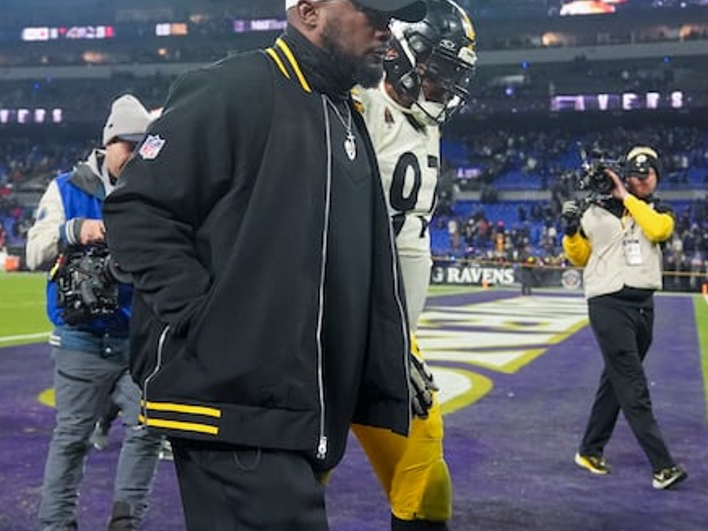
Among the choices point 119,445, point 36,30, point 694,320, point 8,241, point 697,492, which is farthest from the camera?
point 36,30

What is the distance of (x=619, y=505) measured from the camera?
196 inches

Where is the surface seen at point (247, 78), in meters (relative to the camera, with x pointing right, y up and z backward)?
(-0.25, 0.43, -2.18)

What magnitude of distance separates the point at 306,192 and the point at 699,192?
43446mm

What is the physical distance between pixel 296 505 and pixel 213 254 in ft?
1.91

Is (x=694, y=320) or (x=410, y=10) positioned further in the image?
(x=694, y=320)

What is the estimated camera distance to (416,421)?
310 centimetres

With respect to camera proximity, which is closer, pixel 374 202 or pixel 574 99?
pixel 374 202

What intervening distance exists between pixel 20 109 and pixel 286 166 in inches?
2381

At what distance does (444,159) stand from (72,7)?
28.5m

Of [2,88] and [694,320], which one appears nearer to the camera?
[694,320]

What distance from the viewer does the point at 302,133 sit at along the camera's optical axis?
2.17m

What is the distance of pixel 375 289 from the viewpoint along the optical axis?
7.62 ft

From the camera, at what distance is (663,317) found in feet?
64.7

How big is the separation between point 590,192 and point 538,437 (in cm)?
207

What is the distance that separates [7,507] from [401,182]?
282cm

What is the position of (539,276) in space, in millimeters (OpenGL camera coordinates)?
(6923, -422, -35051)

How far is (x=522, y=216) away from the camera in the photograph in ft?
138

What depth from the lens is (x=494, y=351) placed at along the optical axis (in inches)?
490

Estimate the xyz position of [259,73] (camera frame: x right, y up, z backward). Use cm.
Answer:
(-22, 45, -220)

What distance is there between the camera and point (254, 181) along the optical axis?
2.13 metres

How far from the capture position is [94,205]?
4146 mm

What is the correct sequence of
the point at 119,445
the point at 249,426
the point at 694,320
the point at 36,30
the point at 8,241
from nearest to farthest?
the point at 249,426 < the point at 119,445 < the point at 694,320 < the point at 8,241 < the point at 36,30
